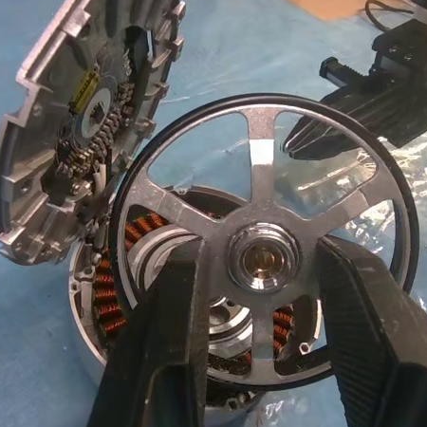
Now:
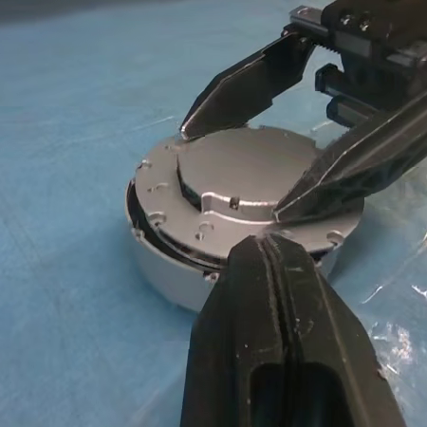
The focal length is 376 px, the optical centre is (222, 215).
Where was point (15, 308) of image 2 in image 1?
out of view
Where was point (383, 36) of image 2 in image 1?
moved
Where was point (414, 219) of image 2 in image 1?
hidden
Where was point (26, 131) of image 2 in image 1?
out of view
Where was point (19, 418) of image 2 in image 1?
out of view
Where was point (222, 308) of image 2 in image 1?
on the gripper
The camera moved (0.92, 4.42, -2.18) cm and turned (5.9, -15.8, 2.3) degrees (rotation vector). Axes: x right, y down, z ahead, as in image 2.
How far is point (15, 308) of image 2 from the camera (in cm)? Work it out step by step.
In image 1: out of view, so can't triangulate
Estimated depth ≈ 15.4 cm
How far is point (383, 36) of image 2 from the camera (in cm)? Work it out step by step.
In image 1: it moved, so can't triangulate
Estimated depth ≈ 13.6 cm
